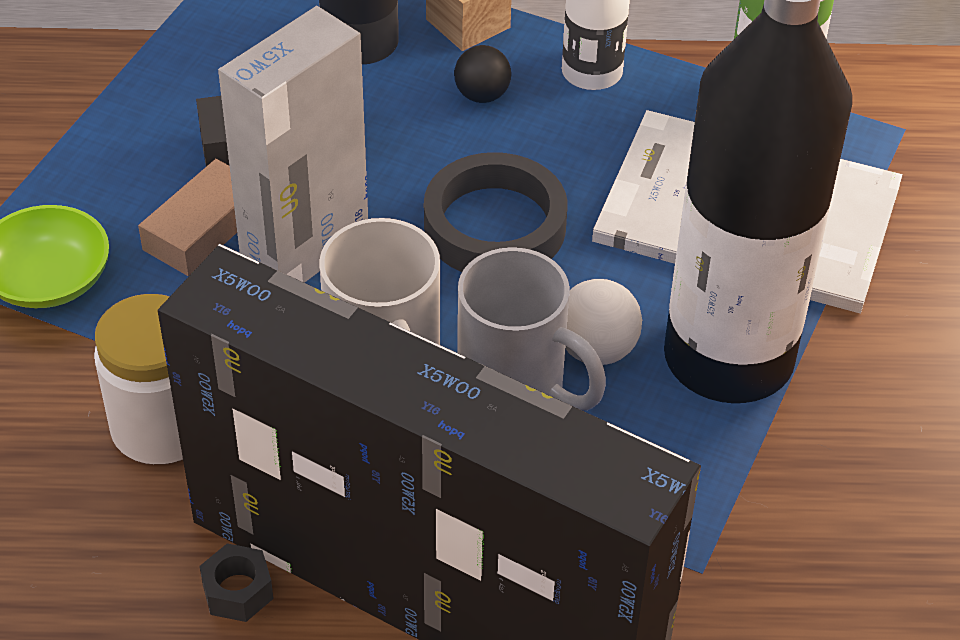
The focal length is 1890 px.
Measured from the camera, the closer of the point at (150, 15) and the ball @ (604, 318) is the ball @ (604, 318).
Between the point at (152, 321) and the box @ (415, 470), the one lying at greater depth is the point at (152, 321).
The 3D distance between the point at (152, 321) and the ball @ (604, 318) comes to 28.7 cm.
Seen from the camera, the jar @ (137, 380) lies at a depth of 113.3 cm.
